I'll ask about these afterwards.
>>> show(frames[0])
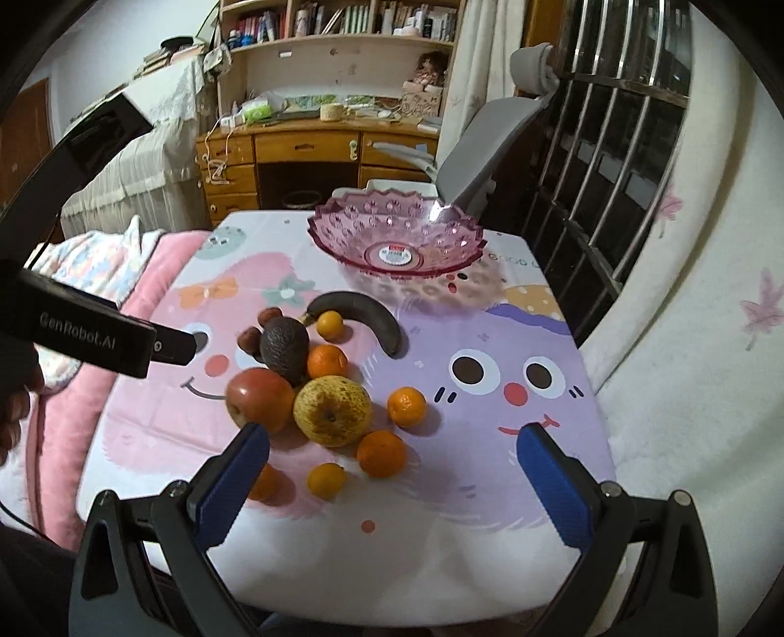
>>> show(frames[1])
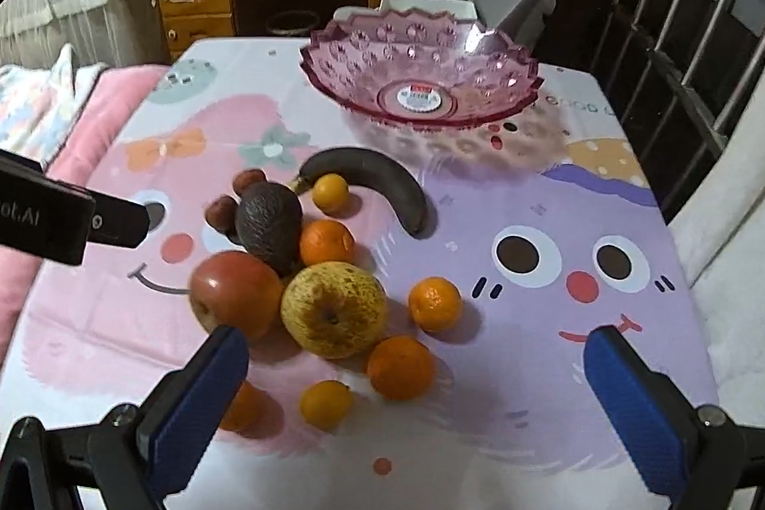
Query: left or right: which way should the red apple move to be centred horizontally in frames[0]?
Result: right
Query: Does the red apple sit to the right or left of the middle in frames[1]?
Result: left
